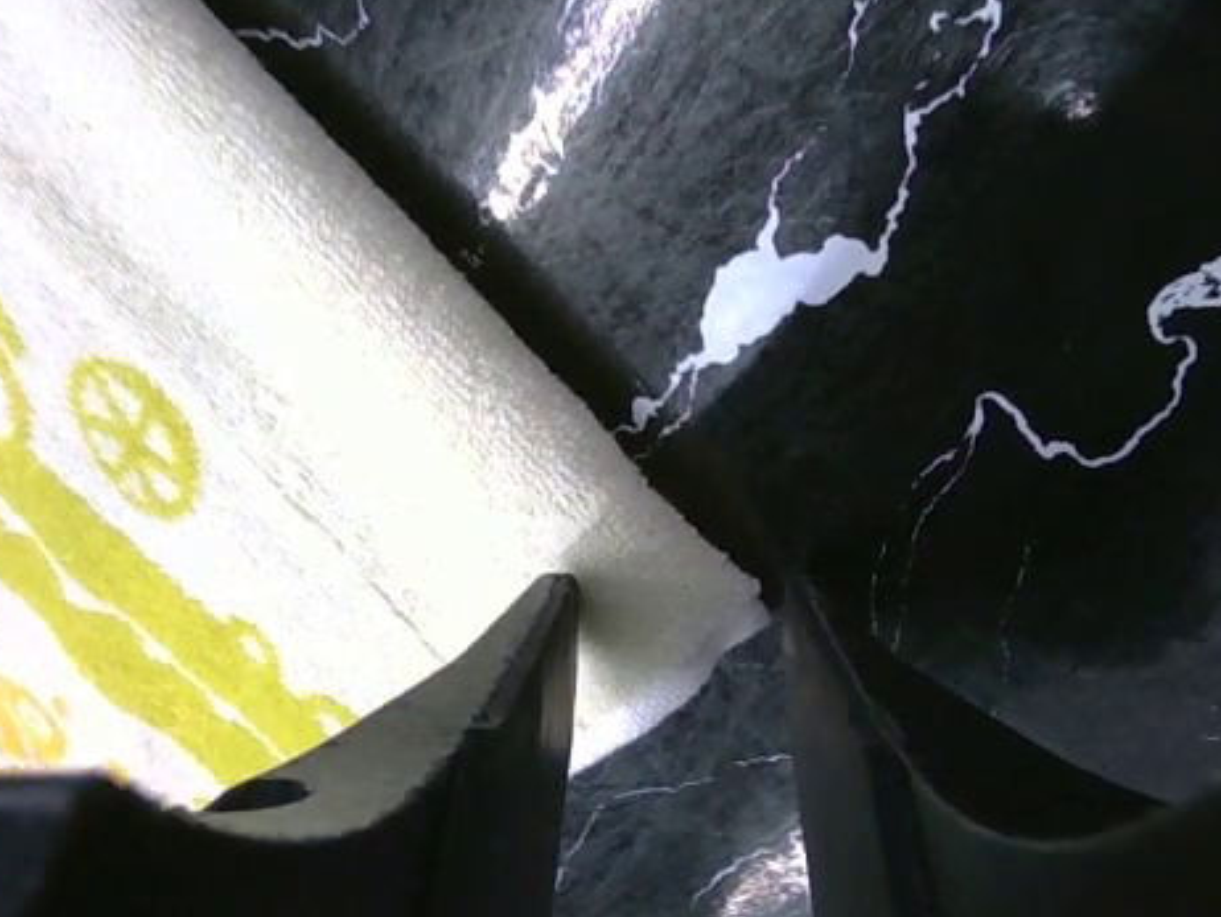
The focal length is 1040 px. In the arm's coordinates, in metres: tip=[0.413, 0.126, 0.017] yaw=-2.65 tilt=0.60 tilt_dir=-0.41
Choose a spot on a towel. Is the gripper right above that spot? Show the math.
Towel: at (199, 463)
Where the gripper would land: (686, 587)
Offset right in the picture ≈ -0.097 m
Offset up in the picture ≈ 0.004 m
Picture right, in the arm's axes = (cos(yaw), sin(yaw)) = (cos(-2.65), sin(-2.65)) = (-0.882, -0.472)
Picture up, in the arm's axes = (-sin(yaw), cos(yaw)) = (0.472, -0.882)
Move = offset right × picture right + offset up × picture up = -0.097 × (-0.882, -0.472) + 0.004 × (0.472, -0.882) = (0.087, 0.042) m
New position = tip + move = (0.413, 0.126) + (0.087, 0.042) = (0.500, 0.168) m
Length of the move = √(0.087² + 0.042²) = 0.097 m
Lined up (within 0.02 m)? 0.097 ≥ 0.02, so no
